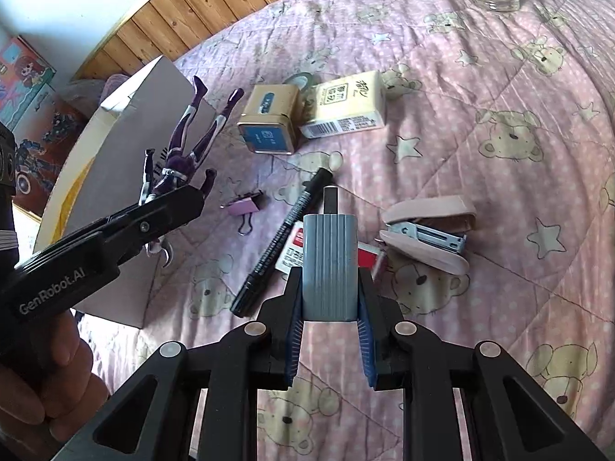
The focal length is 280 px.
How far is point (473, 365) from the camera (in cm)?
6.3
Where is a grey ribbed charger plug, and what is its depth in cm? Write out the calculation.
Position in the image: (329, 263)
Edge pixels: (303, 253), (358, 254)
Size in the image = √((358 - 303)² + (254 - 253)²) = 55 px
Real size ≈ 2.1 cm
Depth = focal length · real size / size in the image = 280 · 2.1 / 55 = 10.7 cm
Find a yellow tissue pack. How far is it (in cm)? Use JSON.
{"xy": [347, 105], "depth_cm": 22.5}
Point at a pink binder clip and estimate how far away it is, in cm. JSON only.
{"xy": [244, 206], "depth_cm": 24.0}
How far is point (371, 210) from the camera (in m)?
0.199
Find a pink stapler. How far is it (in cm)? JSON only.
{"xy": [429, 235], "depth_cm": 15.6}
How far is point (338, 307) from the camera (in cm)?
9.9
